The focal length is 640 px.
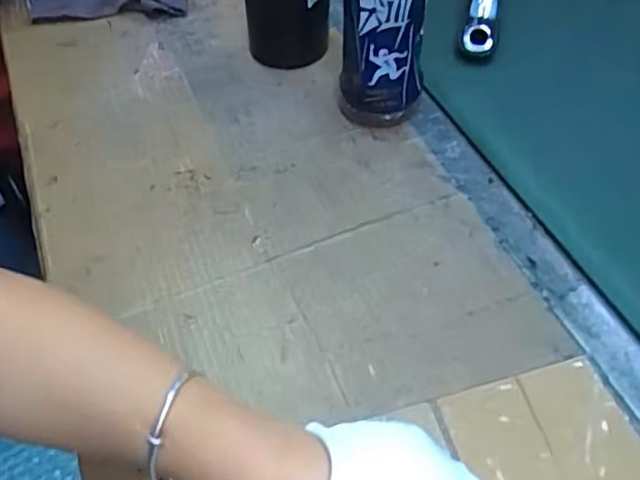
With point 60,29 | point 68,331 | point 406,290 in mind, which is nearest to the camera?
point 68,331

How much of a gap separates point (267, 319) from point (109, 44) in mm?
367

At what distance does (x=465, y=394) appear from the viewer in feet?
1.344

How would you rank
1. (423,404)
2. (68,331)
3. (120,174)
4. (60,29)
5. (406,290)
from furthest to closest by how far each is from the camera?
(60,29) > (120,174) > (406,290) > (423,404) > (68,331)

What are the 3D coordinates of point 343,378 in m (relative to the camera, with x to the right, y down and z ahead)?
(0.014, 0.087, 0.420)

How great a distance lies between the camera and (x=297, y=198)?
507 millimetres

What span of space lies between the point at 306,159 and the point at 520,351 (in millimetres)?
221

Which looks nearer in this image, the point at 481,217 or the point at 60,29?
the point at 481,217

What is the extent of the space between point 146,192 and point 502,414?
30.7cm

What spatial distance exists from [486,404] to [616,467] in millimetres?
73

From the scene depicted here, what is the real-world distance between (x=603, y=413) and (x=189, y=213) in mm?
310

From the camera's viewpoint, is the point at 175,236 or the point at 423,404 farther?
the point at 175,236

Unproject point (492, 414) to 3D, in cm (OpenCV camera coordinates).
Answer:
(10.1, 10.3, 40.2)

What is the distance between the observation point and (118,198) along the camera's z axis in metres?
0.511

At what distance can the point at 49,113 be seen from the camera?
1.869 ft

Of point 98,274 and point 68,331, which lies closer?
point 68,331

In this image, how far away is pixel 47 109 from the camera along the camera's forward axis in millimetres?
572

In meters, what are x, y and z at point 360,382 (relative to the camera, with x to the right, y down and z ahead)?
(0.024, 0.089, 0.418)

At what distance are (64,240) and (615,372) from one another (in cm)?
39.7

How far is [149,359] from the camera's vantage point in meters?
0.330

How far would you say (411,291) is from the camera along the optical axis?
1.491 ft

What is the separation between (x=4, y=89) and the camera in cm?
74.0

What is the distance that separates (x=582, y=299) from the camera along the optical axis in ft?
1.482
